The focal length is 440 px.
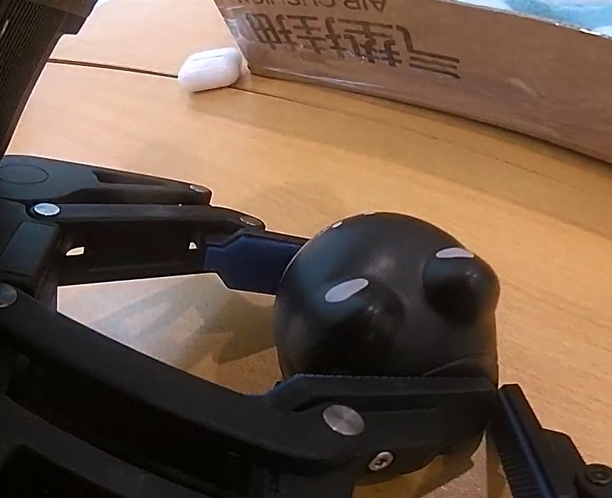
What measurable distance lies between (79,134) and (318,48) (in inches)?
6.91

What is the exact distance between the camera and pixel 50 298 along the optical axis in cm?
8.8

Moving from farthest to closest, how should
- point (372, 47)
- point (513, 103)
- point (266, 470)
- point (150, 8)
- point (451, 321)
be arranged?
point (150, 8) → point (372, 47) → point (513, 103) → point (451, 321) → point (266, 470)

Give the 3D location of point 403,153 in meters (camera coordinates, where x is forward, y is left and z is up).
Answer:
(0.202, -0.045, 0.045)

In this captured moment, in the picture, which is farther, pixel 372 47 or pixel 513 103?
pixel 372 47

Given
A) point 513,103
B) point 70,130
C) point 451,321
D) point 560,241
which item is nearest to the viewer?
point 451,321

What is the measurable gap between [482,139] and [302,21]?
0.371 ft

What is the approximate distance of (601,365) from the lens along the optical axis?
11.7 cm

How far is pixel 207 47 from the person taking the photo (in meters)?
0.339

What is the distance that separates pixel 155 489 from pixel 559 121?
0.203 meters

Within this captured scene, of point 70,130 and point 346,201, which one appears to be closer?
point 346,201

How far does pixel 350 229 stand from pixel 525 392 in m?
0.077

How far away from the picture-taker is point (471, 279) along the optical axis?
0.272 feet

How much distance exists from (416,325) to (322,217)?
102mm

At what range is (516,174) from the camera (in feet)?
0.606

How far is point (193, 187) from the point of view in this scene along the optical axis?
14.4 cm

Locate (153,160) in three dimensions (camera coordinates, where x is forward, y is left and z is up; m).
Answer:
(0.231, 0.086, 0.048)

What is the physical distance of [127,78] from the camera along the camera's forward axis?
1.071 feet

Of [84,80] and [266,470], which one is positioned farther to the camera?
[84,80]

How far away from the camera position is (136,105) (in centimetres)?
28.6

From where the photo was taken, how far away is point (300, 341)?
3.63 inches

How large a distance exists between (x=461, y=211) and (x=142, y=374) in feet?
0.484

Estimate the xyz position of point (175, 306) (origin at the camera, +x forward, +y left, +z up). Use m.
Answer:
(0.161, 0.050, -0.021)
